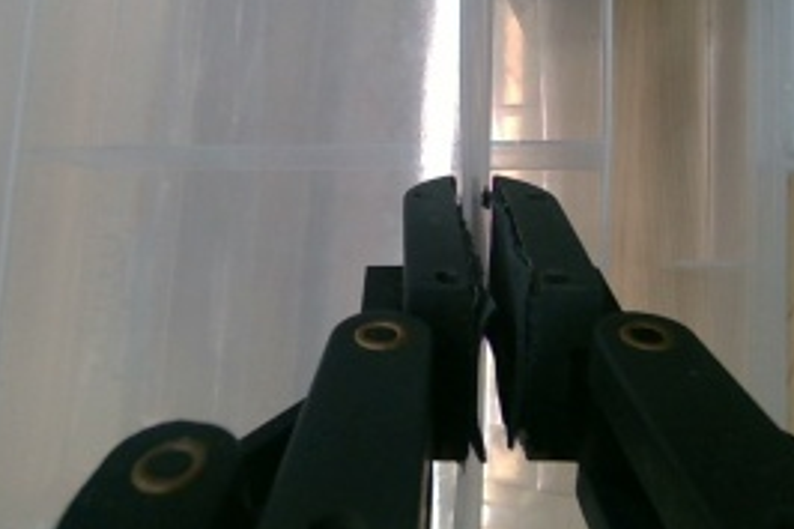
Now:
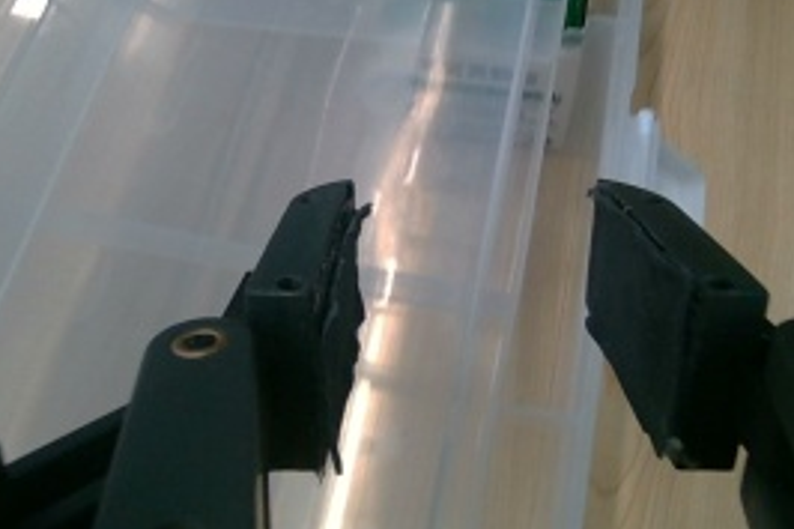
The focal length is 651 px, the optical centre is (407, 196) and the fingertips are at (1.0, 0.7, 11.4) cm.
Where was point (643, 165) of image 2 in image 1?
out of view
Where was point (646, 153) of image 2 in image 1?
out of view
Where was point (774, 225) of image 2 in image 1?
out of view
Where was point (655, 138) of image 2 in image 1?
out of view
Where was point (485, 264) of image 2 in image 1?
[610, 120]
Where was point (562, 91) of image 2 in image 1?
out of view
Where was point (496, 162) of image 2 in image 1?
[602, 8]
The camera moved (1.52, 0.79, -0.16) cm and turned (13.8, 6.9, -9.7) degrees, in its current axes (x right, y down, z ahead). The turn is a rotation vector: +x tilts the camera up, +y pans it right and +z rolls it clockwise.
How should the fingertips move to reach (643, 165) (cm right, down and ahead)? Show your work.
Match in image 1: out of view, so can't triangulate
Estimated depth ≈ 18.9 cm
Right of the camera = (x - centre x) × depth / focal length = (643 - 407) × 18.9 / 651 = 6.9 cm
Down from the camera = (y - centre y) × depth / focal length = (165 - 196) × 18.9 / 651 = -0.9 cm
From the fingertips = (right, down, depth) - fingertips = (6.9, -0.9, 18.9) - (1.0, 0.7, 11.4) = (5.9, -1.6, 7.5) cm
Is that point where the fingertips would close? no
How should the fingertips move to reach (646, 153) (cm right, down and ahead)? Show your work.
Match in image 1: out of view, so can't triangulate
Estimated depth ≈ 18.9 cm
Right of the camera = (x - centre x) × depth / focal length = (646 - 407) × 18.9 / 651 = 6.9 cm
Down from the camera = (y - centre y) × depth / focal length = (153 - 196) × 18.9 / 651 = -1.2 cm
From the fingertips = (right, down, depth) - fingertips = (6.9, -1.2, 18.9) - (1.0, 0.7, 11.4) = (5.9, -1.9, 7.5) cm
Is that point where the fingertips would close? no
